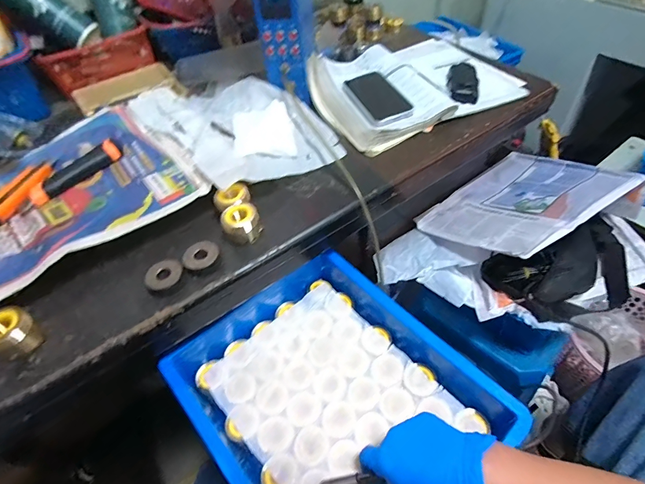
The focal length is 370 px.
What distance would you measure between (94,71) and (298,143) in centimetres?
45.2

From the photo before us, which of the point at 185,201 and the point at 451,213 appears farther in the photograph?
the point at 451,213

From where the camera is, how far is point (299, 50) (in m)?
0.58

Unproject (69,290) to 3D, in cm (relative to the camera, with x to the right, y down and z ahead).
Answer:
(-28.8, 5.6, 44.2)

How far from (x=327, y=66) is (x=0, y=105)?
0.55 meters

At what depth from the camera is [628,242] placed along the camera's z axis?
636 mm

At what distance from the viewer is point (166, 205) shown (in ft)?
1.57

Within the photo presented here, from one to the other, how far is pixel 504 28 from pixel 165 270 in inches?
51.39

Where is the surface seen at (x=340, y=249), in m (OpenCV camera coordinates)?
(0.036, 0.015, 0.688)

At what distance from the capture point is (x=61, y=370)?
1.223ft

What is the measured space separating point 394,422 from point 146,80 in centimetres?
72.9

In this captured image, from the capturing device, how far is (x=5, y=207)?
18.73 inches

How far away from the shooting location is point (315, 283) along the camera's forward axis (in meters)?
0.56

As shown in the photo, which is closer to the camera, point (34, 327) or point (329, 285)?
point (34, 327)

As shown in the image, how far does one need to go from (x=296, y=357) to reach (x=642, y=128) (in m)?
1.52

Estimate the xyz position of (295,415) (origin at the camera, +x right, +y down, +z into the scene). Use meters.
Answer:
(-0.031, 0.207, 0.442)

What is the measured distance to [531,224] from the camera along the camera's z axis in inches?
22.51

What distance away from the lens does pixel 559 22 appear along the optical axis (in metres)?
1.03

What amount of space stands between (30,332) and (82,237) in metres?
0.11

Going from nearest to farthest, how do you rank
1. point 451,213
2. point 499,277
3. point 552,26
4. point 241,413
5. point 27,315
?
point 27,315 < point 241,413 < point 499,277 < point 451,213 < point 552,26

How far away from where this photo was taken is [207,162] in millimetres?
487

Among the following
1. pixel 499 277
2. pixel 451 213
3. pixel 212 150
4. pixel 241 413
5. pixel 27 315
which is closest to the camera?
pixel 27 315
